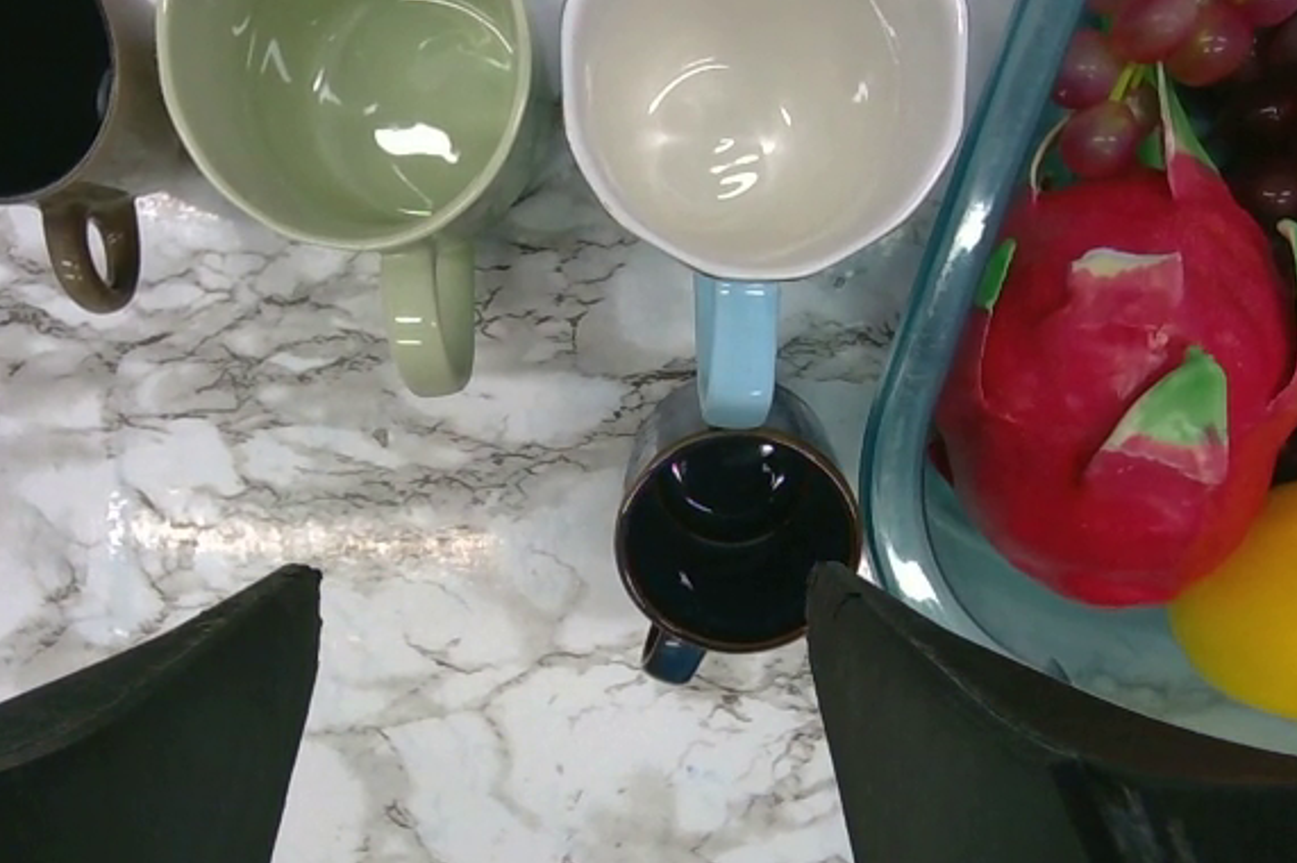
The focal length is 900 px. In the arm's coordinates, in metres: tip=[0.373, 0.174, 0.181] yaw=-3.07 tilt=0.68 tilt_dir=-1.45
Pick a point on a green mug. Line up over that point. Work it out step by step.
Green mug: pixel (355, 89)
Where the gripper would land: (599, 436)
Error right in the picture ≈ -0.075 m
Error up in the picture ≈ 0.114 m
Picture right, in the arm's axes = (cos(yaw), sin(yaw)) = (cos(-3.07), sin(-3.07)) = (-0.997, -0.072)
Picture up, in the arm's axes = (-sin(yaw), cos(yaw)) = (0.072, -0.997)
Move = error right * picture right + error up * picture up = -0.075 * (-0.997, -0.072) + 0.114 * (0.072, -0.997) = (0.083, -0.108) m
New position = tip + move = (0.373, 0.174) + (0.083, -0.108) = (0.456, 0.066) m
Length of the move = sqrt(0.083^2 + (-0.108)^2) = 0.136 m
Lined up before moving (within 0.02 m)? 0.136 >= 0.02, so no
